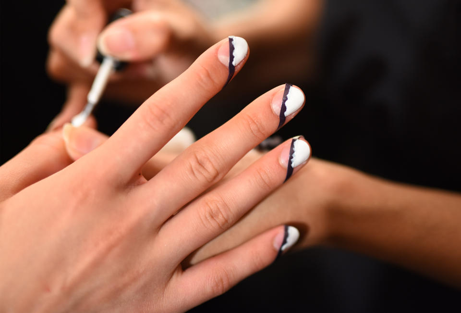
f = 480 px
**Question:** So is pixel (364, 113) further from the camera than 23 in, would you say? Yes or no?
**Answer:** no

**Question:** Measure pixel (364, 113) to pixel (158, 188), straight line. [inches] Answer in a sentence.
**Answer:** Pixel (158, 188) lies at a distance from pixel (364, 113) of about 6.1 in.

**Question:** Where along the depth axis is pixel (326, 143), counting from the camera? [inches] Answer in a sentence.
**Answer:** Looking through the camera, pixel (326, 143) is about 11.3 in away.

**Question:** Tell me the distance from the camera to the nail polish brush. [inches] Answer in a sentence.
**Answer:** The distance between the lens and the nail polish brush is 8.7 in.

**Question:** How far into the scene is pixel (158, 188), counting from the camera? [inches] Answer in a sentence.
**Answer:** Looking through the camera, pixel (158, 188) is about 6.4 in away.

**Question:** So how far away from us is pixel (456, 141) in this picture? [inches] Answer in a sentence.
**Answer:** The z-distance from the camera to pixel (456, 141) is 9.5 in.

